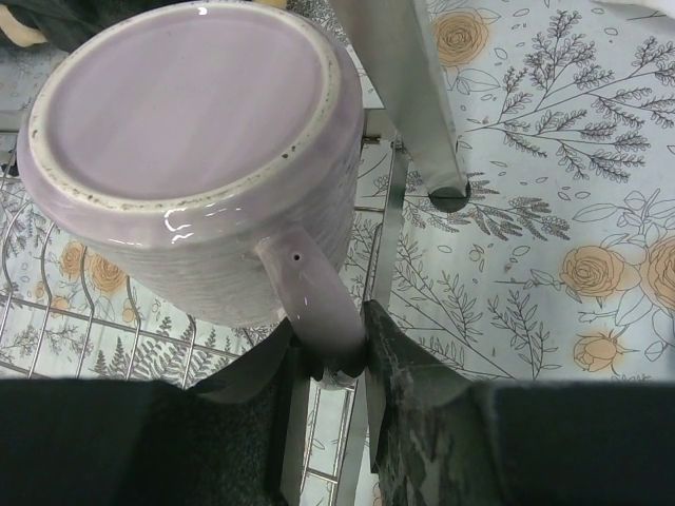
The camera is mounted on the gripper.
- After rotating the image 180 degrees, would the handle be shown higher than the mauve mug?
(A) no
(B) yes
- (B)
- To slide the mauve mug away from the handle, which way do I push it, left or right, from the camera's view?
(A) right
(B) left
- (B)
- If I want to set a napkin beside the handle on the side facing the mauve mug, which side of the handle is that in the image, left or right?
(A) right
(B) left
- (B)
